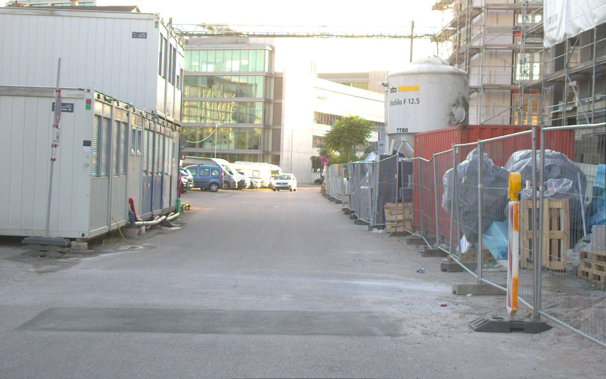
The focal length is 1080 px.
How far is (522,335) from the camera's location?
10459 mm

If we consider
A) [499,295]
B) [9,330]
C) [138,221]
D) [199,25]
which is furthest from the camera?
[199,25]

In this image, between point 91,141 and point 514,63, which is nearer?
point 91,141

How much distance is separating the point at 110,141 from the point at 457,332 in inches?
481

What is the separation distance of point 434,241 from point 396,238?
3.46 metres

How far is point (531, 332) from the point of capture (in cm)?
1044

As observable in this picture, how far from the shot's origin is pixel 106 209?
21164mm

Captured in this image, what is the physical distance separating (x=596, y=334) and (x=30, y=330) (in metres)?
5.43

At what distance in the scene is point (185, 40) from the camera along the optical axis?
34303 mm

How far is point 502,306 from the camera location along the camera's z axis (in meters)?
12.9

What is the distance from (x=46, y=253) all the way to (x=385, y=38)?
21786mm

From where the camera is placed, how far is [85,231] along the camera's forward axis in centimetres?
2027

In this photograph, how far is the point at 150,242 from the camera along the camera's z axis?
24301 mm

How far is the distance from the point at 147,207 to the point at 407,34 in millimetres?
14636

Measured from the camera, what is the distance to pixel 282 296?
13.9 meters

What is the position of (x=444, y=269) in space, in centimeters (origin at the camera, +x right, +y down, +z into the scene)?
(242, 140, 1822)

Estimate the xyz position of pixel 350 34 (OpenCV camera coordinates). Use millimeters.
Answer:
(1764, -5310, 38238)

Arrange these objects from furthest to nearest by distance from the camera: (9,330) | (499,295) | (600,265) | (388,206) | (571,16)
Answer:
1. (571,16)
2. (388,206)
3. (600,265)
4. (499,295)
5. (9,330)

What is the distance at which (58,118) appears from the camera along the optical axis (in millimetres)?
20213

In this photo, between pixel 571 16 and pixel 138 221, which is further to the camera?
pixel 571 16

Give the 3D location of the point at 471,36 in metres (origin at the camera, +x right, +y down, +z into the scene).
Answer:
(10.03, -8.71, 63.77)

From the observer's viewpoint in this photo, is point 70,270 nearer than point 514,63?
Yes

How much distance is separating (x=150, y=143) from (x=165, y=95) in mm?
3166
